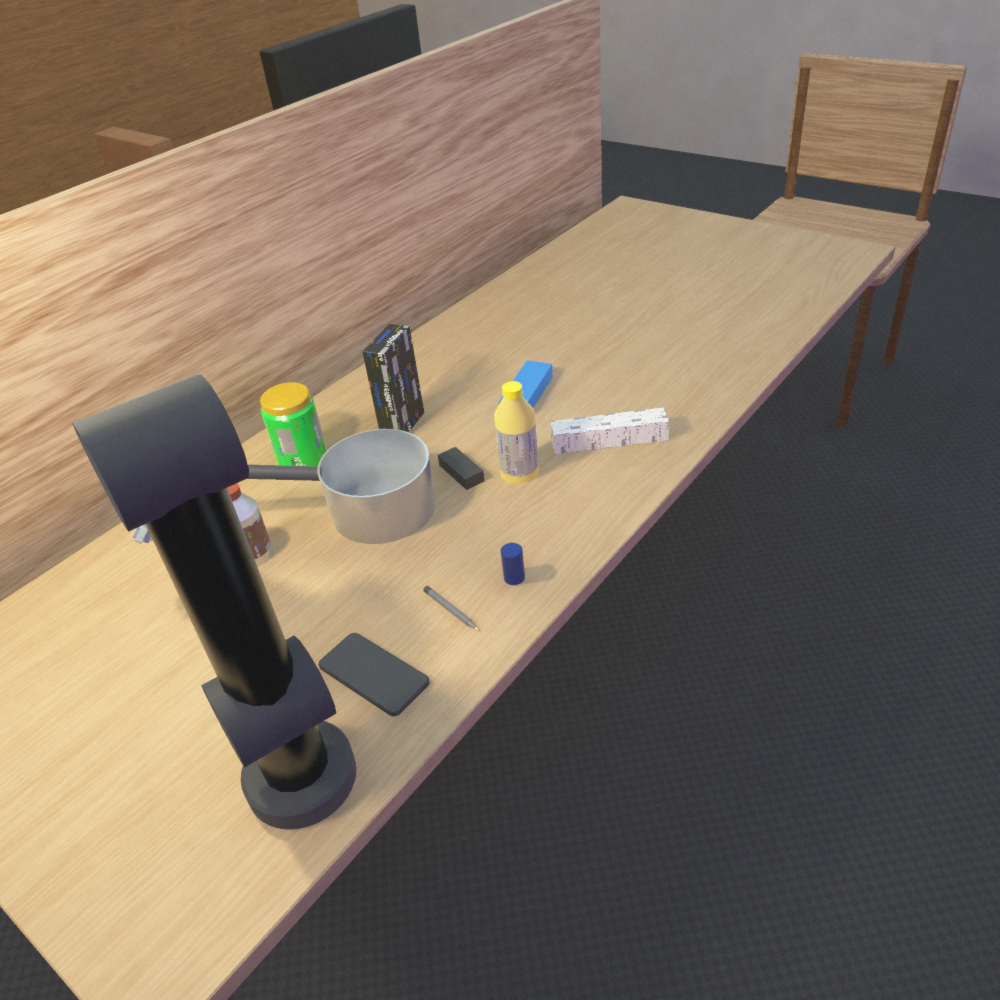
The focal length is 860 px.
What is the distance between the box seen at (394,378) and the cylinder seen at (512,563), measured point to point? The distance is about 0.43 metres.
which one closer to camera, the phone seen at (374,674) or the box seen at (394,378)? That's the phone.
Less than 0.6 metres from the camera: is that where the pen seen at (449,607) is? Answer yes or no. no
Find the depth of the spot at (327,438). The depth is 1.54 metres.
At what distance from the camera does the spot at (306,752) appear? It's roughly 0.93 metres from the lens.
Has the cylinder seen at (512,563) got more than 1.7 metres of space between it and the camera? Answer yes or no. no
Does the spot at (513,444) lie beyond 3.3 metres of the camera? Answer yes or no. no
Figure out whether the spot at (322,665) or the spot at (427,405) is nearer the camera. Going with the spot at (322,665).
